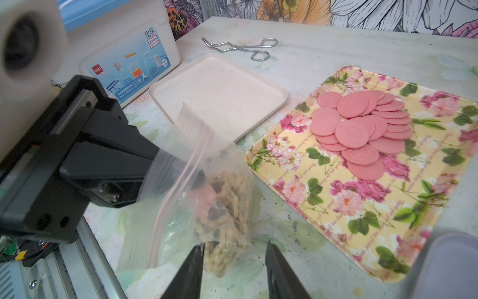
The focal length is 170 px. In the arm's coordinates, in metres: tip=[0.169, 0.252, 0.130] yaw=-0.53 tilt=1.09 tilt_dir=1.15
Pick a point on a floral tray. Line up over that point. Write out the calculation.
Floral tray: at (388, 207)
Going straight down, the gripper lands at: (256, 268)
Offset right in the image ~ 0.164 m
Offset up in the image ~ 0.058 m
Image right, in the arm's axes = (cos(yaw), sin(yaw)) = (cos(-0.53), sin(-0.53)) = (0.863, -0.506)
Image up, in the arm's axes = (-sin(yaw), cos(yaw)) = (0.506, 0.863)
Move = offset right * image right + offset up * image up = 0.164 * (0.863, -0.506) + 0.058 * (0.506, 0.863) = (0.171, -0.033) m
New position = tip + move = (0.169, 0.252) + (0.171, -0.033) = (0.340, 0.219) m
Distance to move = sqrt(0.171**2 + (-0.033)**2) = 0.174 m
Already lined up (within 0.02 m)? 0.174 >= 0.02, so no
